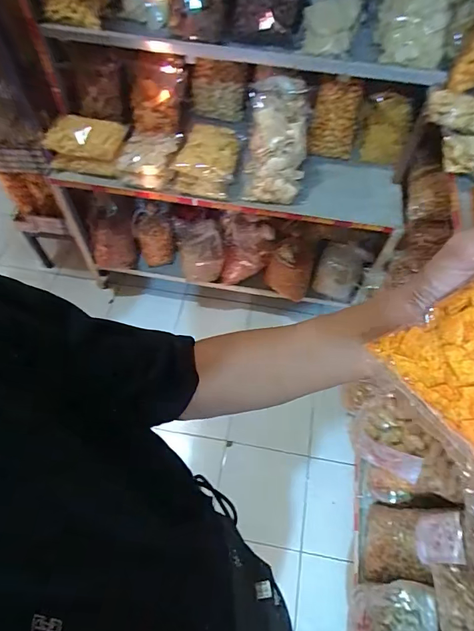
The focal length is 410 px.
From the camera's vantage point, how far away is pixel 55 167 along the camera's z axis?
1.244 meters

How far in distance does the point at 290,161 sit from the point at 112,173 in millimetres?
525

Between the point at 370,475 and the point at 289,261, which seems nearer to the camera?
the point at 370,475

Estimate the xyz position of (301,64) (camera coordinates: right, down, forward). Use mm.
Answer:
(162, -631, 1024)

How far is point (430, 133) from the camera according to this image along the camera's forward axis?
1.201 metres

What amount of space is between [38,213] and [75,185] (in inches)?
14.32

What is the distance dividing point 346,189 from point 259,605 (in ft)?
3.765

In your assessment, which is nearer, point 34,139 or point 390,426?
point 390,426

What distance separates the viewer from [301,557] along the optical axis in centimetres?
129.2

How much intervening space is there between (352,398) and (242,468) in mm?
483

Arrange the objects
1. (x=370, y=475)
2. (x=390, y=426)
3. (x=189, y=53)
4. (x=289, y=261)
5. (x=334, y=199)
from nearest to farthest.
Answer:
(x=390, y=426)
(x=189, y=53)
(x=370, y=475)
(x=334, y=199)
(x=289, y=261)

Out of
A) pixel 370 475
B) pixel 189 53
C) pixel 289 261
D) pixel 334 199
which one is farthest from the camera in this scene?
pixel 289 261

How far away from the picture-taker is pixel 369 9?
3.545ft

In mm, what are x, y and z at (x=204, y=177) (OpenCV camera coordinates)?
(-92, -394, 1160)

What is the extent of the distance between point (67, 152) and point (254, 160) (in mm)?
553

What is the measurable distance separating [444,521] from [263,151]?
40.63 inches

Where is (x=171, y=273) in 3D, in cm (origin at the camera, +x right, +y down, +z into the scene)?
(-25.7, -16.6, 159.5)

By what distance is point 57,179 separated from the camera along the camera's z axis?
4.160 feet

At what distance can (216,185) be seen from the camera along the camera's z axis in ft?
3.826

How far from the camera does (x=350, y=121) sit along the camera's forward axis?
48.12 inches

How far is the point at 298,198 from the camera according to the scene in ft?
4.029

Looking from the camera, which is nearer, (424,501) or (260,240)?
(424,501)

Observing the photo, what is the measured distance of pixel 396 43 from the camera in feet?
3.369
